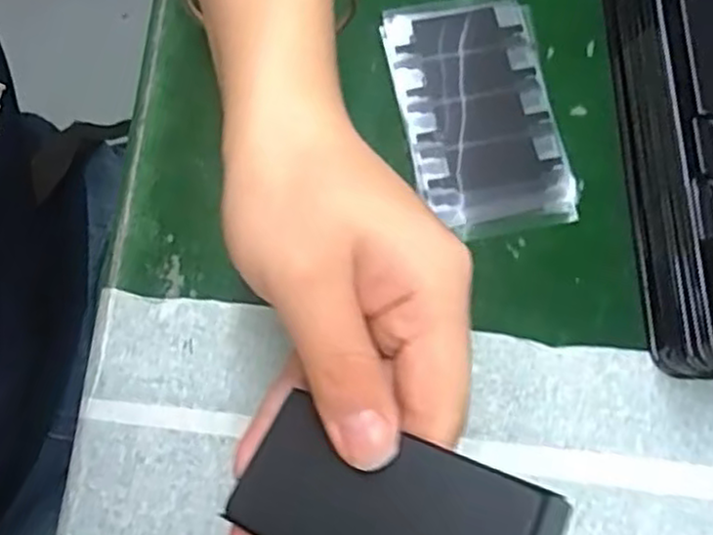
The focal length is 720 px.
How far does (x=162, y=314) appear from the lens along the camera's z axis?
28.5 cm

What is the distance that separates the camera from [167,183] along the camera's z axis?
29.6 centimetres

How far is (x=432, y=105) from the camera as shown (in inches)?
12.06

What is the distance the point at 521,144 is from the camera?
1.002 ft

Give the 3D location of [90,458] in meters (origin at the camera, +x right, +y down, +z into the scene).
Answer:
(-0.102, 0.072, 0.274)

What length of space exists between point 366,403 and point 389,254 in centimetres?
3.7

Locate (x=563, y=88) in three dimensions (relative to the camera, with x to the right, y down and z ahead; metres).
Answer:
(0.089, -0.079, 0.313)

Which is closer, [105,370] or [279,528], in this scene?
[279,528]

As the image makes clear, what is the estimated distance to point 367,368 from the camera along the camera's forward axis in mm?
182

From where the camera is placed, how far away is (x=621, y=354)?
29.2cm

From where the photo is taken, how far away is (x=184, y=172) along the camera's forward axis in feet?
0.975

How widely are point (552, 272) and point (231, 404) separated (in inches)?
5.43

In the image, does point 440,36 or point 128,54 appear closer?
point 440,36

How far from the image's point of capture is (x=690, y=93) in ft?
0.850

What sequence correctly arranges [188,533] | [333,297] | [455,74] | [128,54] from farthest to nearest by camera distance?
[128,54] → [455,74] → [188,533] → [333,297]

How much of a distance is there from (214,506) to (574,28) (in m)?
0.250

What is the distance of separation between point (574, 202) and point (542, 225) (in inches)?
0.65

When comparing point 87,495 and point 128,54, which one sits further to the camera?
point 128,54

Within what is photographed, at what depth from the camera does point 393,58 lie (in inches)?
12.21

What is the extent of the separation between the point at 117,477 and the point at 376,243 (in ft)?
0.514

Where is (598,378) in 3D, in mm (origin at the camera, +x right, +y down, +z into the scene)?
(92, 41, 290)

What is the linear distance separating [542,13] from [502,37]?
0.022 m

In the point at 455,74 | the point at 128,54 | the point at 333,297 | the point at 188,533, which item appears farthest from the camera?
the point at 128,54
